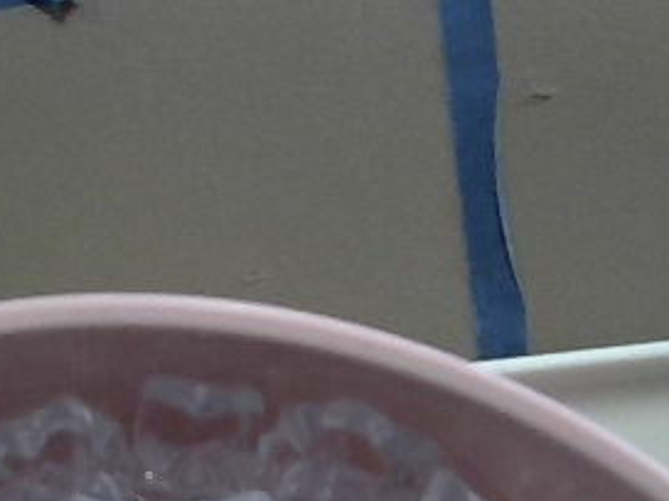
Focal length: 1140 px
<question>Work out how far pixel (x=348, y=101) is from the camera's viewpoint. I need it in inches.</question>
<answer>The estimated depth of pixel (x=348, y=101) from the camera is 8.8 inches.</answer>
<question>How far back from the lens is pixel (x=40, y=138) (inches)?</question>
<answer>Judging by eye, pixel (x=40, y=138) is 8.7 inches from the camera.</answer>
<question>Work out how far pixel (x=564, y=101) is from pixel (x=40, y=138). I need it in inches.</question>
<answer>The vector from pixel (x=564, y=101) to pixel (x=40, y=138) has a length of 4.0 inches.</answer>
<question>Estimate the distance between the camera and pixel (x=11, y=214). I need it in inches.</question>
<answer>The camera sees pixel (x=11, y=214) at a depth of 8.7 inches.</answer>
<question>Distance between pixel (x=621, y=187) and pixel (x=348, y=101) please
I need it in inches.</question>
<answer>The segment joining pixel (x=621, y=187) and pixel (x=348, y=101) has a length of 2.1 inches.</answer>
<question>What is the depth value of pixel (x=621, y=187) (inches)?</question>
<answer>The z-distance from the camera to pixel (x=621, y=187) is 8.9 inches.</answer>
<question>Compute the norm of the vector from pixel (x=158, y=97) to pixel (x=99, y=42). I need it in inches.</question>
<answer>distance from pixel (x=158, y=97) to pixel (x=99, y=42) is roughly 0.6 inches</answer>
